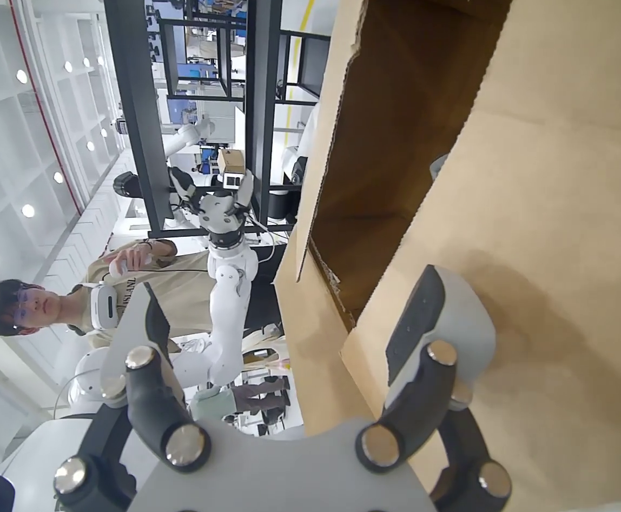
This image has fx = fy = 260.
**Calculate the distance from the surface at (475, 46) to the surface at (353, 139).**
Close to 15.9 cm.

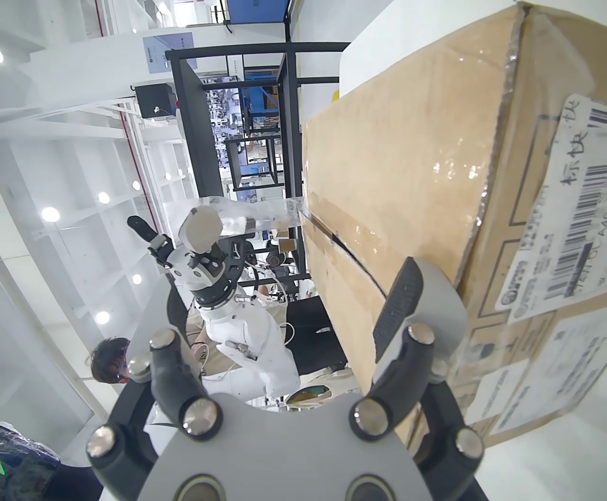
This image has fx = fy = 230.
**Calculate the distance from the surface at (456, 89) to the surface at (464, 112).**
Close to 1.0 cm.

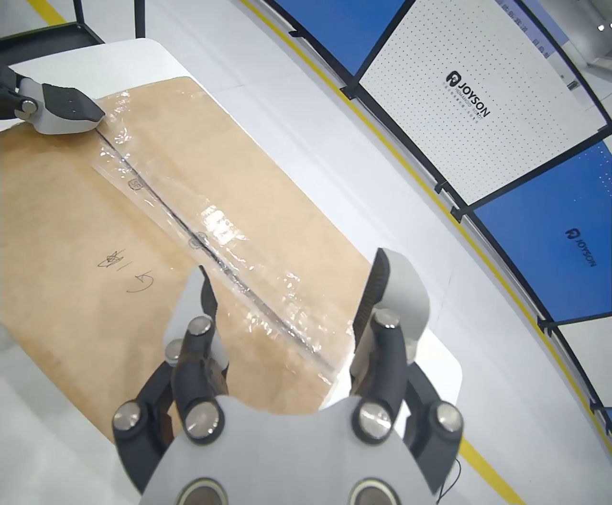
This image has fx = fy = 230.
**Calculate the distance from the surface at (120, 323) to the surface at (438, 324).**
Close to 167.2 cm.

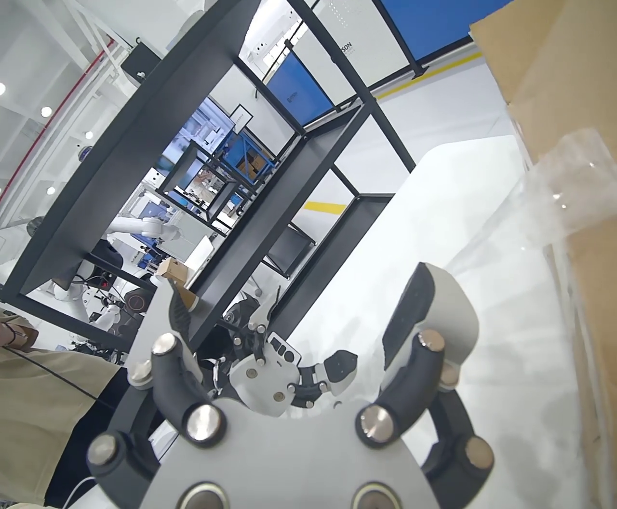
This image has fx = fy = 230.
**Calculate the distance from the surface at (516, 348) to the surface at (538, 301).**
Close to 5.2 cm.

